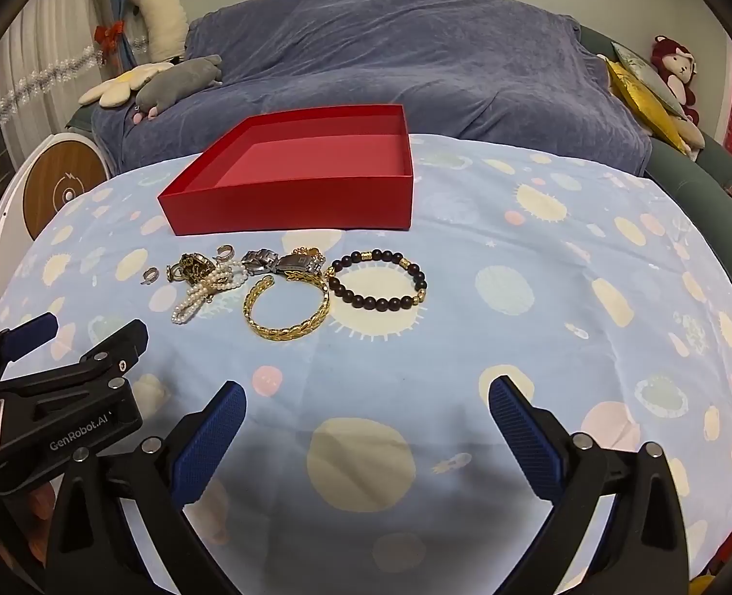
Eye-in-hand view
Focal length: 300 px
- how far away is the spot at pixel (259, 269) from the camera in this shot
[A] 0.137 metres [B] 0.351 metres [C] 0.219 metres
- [C]
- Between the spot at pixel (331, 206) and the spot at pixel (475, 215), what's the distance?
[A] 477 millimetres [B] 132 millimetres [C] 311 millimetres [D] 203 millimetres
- [B]
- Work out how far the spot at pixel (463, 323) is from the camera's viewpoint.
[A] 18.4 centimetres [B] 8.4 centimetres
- [A]
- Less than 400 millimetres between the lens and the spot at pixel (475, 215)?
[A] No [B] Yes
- [B]
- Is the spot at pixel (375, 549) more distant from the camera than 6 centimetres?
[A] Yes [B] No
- [A]
